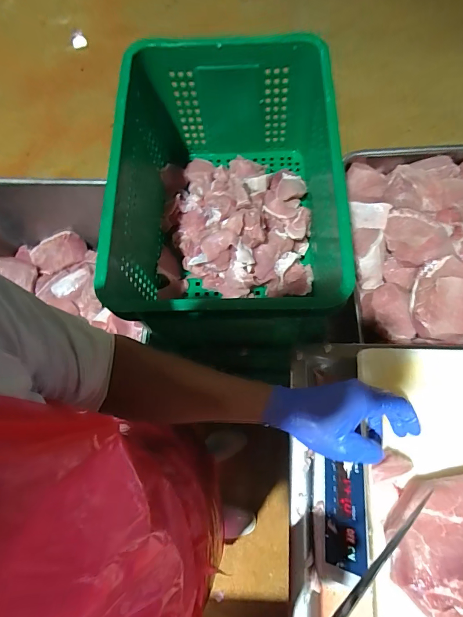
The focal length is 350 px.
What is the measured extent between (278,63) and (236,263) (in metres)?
0.381

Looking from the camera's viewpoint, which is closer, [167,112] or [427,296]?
[427,296]

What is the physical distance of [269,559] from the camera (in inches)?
46.26

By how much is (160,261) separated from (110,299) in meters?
0.272

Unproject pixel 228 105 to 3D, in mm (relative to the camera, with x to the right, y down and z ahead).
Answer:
(-2, -427, 780)

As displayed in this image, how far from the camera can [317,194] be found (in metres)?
0.847

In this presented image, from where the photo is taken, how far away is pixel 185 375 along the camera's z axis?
0.388 metres

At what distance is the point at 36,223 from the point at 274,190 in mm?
767

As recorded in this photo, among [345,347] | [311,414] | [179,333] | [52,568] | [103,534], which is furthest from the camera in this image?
[179,333]

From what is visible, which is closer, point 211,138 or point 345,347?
point 345,347

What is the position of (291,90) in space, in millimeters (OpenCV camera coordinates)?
(124, -437, 737)

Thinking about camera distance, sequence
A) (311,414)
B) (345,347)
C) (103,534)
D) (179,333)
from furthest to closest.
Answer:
(179,333), (345,347), (311,414), (103,534)

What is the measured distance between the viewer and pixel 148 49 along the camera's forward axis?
0.668 m

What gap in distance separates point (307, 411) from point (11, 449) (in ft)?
0.855

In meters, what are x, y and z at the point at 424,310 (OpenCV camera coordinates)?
(0.398, 0.006, 0.700)

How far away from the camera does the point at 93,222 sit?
3.646 feet

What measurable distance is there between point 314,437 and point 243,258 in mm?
416

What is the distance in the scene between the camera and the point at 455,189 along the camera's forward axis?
0.871 meters

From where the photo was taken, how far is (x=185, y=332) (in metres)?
0.672

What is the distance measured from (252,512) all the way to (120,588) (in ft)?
3.911

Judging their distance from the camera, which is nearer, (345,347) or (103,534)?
(103,534)

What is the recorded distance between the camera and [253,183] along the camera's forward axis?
784 mm

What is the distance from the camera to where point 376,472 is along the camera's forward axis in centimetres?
37.0
